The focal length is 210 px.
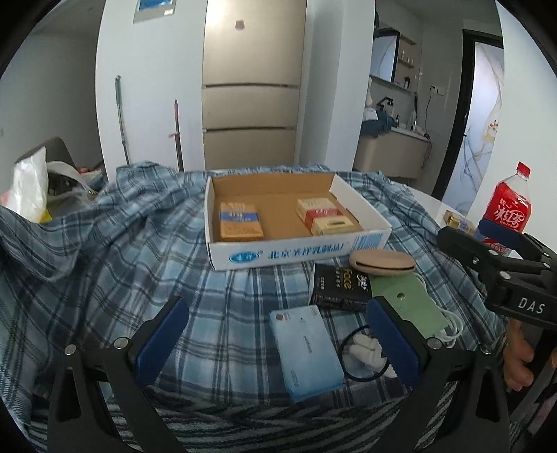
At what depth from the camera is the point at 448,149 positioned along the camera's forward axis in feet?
4.558

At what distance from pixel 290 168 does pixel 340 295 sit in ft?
1.210

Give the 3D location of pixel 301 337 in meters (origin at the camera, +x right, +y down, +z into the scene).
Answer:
(0.018, 0.080, 0.153)

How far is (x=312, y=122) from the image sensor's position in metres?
1.435

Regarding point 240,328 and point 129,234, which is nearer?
point 240,328

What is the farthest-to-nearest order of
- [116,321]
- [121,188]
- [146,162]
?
[146,162]
[121,188]
[116,321]

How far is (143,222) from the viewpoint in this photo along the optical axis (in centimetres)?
27.7

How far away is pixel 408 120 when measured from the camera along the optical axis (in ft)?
5.341

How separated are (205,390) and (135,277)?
0.141 metres

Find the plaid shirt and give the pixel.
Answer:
(104, 264)

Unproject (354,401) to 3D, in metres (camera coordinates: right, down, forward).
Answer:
(0.062, 0.137, 0.129)

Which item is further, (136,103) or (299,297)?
(136,103)

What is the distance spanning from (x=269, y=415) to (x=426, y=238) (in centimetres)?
34.7

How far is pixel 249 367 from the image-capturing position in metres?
0.152

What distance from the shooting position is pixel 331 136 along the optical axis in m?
1.257

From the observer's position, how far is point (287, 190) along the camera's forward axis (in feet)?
1.288

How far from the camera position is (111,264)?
20.4cm

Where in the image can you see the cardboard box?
(296, 223)

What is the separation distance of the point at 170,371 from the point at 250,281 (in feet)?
0.422
